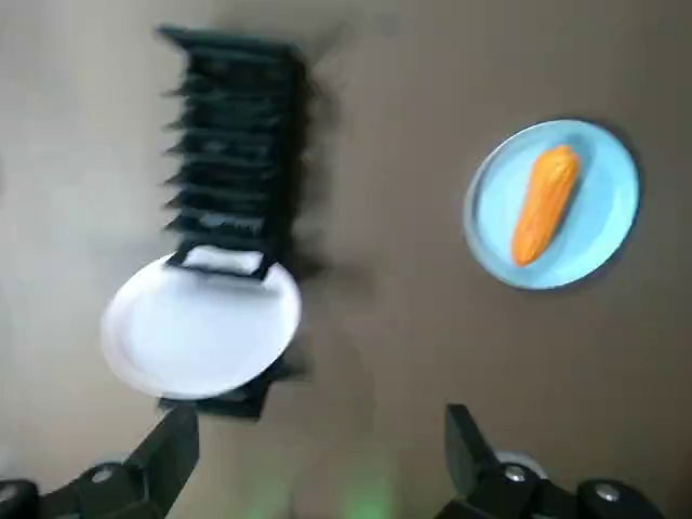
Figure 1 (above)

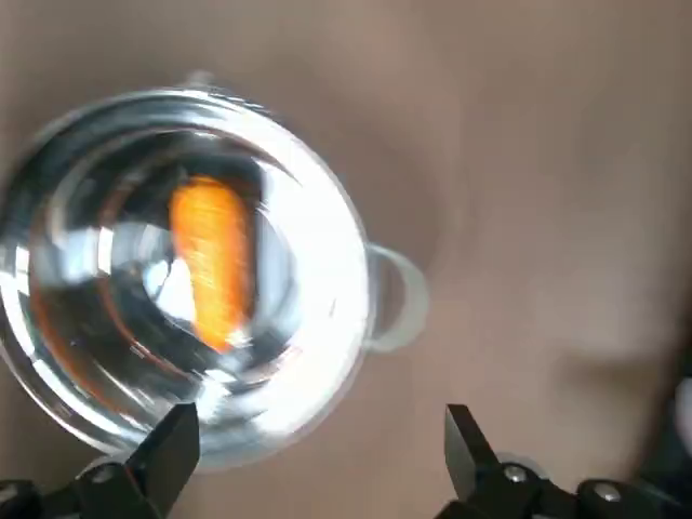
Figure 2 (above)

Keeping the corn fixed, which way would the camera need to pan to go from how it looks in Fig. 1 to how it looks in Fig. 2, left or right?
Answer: right
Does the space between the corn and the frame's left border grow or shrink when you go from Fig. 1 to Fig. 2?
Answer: shrink
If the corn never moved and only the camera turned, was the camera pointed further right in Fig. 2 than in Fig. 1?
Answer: yes
